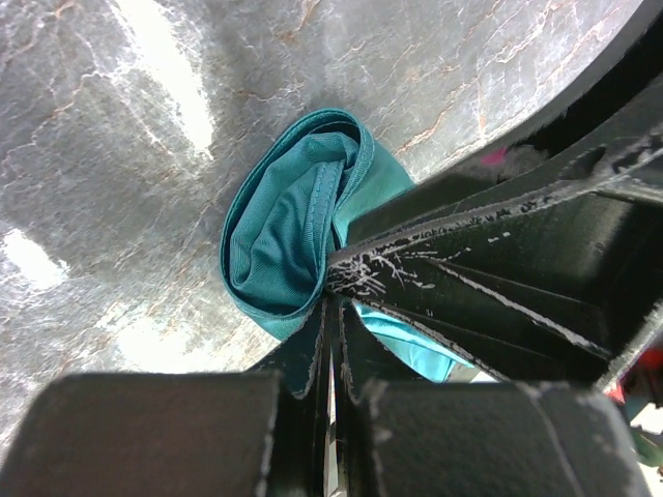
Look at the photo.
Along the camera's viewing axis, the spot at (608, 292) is 9.7cm out.
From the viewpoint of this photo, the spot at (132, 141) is 11.7cm away.
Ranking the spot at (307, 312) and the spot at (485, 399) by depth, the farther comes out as the spot at (307, 312).
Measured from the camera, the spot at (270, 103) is 13.8cm away.
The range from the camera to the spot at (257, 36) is 12.5cm.
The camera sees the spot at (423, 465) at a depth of 2.9cm.
